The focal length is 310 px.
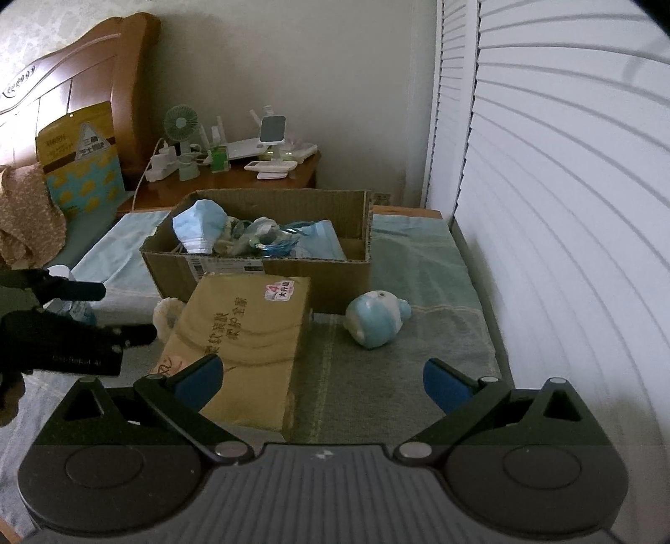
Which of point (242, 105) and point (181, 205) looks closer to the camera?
point (181, 205)

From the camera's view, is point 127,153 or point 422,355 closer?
point 422,355

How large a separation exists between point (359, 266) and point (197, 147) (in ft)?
2.36

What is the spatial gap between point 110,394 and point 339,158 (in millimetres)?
958

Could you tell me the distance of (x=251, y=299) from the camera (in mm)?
224

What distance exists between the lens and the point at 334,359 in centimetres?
25.3

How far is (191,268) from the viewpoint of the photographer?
270mm

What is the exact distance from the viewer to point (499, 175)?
11.49 inches

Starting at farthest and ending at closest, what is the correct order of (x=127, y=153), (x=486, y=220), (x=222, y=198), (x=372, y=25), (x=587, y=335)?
(x=127, y=153), (x=372, y=25), (x=222, y=198), (x=486, y=220), (x=587, y=335)

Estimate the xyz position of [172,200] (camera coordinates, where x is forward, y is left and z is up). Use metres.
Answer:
(0.654, 0.374, 0.210)

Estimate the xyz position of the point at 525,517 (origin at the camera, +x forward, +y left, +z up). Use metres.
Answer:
(0.032, -0.031, -0.037)

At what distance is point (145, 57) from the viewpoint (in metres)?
0.61

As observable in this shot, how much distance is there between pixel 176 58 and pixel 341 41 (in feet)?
1.73

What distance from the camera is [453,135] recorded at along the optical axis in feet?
1.86

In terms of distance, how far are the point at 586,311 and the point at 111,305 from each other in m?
0.45

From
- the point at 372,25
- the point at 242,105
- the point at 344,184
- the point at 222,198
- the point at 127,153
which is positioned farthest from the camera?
the point at 344,184

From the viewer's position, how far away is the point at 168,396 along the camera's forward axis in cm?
7.6

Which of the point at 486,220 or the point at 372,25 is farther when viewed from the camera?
the point at 372,25

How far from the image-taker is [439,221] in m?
0.43

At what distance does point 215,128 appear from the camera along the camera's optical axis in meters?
0.70

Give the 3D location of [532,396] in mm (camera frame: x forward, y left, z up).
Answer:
(75, -61, -33)

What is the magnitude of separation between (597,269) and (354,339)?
192 mm

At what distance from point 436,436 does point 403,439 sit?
6.15 inches
